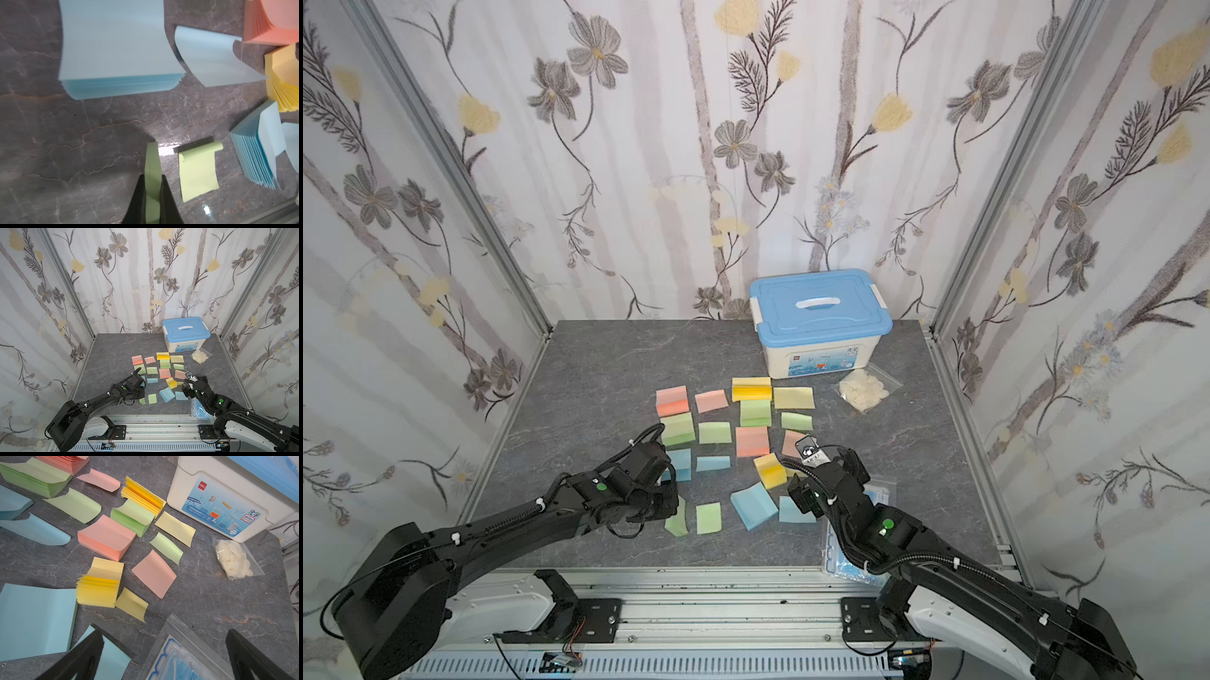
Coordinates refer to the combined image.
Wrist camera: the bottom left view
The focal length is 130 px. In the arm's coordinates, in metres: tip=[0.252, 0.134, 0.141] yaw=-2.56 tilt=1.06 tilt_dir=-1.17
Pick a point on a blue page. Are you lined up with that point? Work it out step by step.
Blue page: at (113, 657)
Going straight down, the gripper lands at: (138, 643)
Offset right in the picture ≈ -0.033 m
Offset up in the picture ≈ -0.018 m
Picture right, in the arm's axes = (cos(yaw), sin(yaw)) = (cos(-2.56), sin(-2.56)) = (-0.836, -0.549)
Picture up, in the arm's axes = (-sin(yaw), cos(yaw)) = (0.549, -0.836)
Move = offset right · picture right + offset up · picture up = -0.033 · (-0.836, -0.549) + (-0.018) · (0.549, -0.836) = (0.018, 0.033) m
New position = tip + move = (0.252, 0.134) + (0.018, 0.033) = (0.270, 0.167) m
Length of the move = √(0.018² + 0.033²) = 0.038 m
Lined up (within 0.02 m)? 0.038 ≥ 0.02, so no
